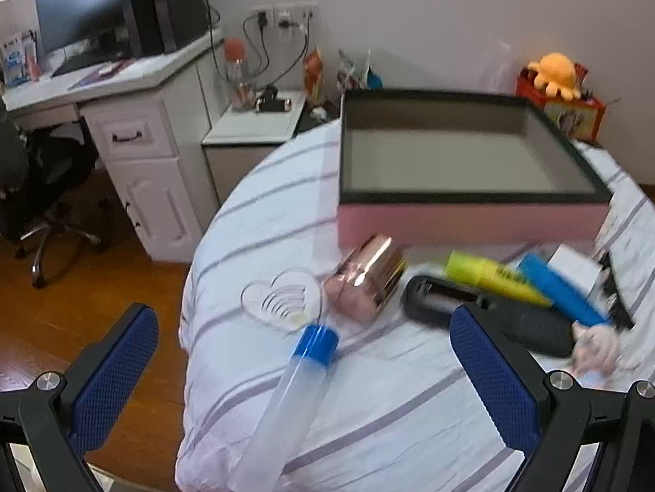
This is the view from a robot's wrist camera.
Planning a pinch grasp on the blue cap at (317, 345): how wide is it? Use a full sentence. The width of the blue cap at (317, 345) is 2.4 cm.
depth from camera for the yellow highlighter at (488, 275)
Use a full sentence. The z-distance from the camera to the yellow highlighter at (488, 275) is 25.1 cm.
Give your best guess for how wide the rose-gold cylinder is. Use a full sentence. To fit around the rose-gold cylinder, the fingers should spread 4.2 cm.
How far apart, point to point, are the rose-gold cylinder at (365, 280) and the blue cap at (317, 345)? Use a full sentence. The blue cap at (317, 345) lies at a distance from the rose-gold cylinder at (365, 280) of about 5.5 cm.
